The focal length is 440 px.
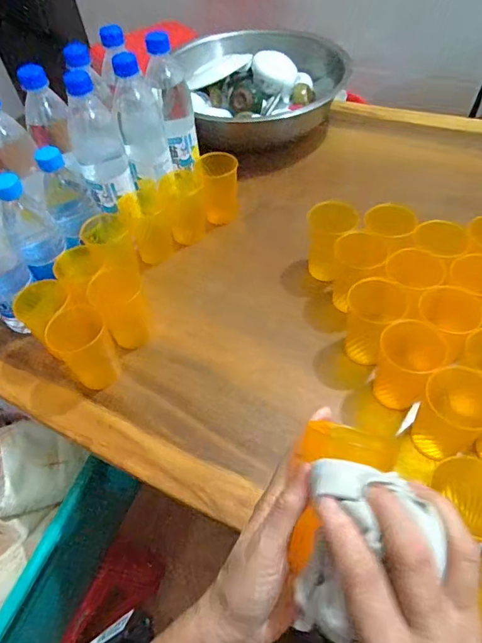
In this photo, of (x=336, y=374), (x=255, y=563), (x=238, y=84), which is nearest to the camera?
(x=255, y=563)

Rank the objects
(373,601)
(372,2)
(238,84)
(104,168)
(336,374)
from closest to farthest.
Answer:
(373,601), (336,374), (104,168), (238,84), (372,2)

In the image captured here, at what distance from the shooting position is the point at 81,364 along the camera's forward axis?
51.7 cm

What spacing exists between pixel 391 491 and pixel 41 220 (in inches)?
20.42

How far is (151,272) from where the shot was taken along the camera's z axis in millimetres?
643

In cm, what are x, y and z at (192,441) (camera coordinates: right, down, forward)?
(-5.4, 13.2, 48.4)

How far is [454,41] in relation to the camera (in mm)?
1234

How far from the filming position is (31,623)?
61.3 centimetres

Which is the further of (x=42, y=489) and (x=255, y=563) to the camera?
(x=42, y=489)

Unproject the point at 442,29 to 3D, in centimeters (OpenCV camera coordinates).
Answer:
(56.6, -82.3, 123.8)

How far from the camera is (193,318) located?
60.7 cm

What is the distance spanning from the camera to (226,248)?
68.4 centimetres

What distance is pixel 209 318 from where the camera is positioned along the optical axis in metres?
0.61

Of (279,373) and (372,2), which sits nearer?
(279,373)

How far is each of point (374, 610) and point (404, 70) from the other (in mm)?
1494

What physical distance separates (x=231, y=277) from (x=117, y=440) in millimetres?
286

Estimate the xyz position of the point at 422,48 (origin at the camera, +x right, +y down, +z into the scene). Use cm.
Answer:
(52.9, -79.5, 128.2)

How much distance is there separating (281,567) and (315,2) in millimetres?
1566

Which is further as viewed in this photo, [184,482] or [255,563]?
[184,482]

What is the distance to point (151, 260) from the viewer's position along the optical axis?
66.7cm

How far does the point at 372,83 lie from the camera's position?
54.55 inches

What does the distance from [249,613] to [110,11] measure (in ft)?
6.28

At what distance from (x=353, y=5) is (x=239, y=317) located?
1.22 m
